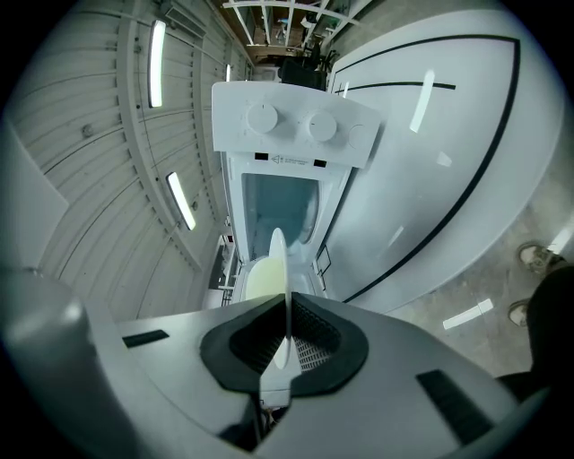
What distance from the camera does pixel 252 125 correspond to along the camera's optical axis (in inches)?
5.58

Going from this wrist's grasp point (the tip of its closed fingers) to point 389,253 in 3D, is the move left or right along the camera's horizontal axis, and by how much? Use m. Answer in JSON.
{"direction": "right", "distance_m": 0.153}

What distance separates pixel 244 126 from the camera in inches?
5.93

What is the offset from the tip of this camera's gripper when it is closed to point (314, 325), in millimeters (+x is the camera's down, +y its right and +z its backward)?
(5, 22, 37)

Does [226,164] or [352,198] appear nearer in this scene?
[226,164]

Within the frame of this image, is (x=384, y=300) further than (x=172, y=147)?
No

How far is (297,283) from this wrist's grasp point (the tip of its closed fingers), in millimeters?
299

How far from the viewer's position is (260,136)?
0.163 meters

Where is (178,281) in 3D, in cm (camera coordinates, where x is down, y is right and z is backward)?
(116.0, -239.8, -235.1)

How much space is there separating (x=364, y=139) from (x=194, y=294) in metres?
3.995

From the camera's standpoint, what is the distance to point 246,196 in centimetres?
27.4

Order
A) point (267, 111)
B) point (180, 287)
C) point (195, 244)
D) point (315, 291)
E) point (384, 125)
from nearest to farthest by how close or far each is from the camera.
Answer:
point (267, 111) → point (384, 125) → point (315, 291) → point (180, 287) → point (195, 244)

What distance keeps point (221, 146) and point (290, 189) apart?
37.3 centimetres

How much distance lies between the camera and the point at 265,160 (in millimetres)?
215

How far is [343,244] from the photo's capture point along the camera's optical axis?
300 mm

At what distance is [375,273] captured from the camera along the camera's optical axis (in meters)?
0.195

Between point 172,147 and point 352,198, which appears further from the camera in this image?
point 172,147

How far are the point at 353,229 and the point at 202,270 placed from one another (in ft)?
12.852

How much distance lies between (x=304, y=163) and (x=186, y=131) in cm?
359.1

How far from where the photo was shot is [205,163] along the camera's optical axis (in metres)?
3.119

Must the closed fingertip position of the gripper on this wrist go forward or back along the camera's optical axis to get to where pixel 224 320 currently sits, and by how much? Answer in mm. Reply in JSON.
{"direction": "back", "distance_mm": 49}

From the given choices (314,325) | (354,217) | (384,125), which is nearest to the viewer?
(314,325)

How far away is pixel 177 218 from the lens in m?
2.213

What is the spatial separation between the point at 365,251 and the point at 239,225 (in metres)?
0.272

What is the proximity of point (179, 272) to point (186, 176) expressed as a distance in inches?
85.60

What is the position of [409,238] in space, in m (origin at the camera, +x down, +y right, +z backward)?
(0.012, 0.153, -0.140)

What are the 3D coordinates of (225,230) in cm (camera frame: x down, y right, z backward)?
(7.5, -207.7, -416.3)
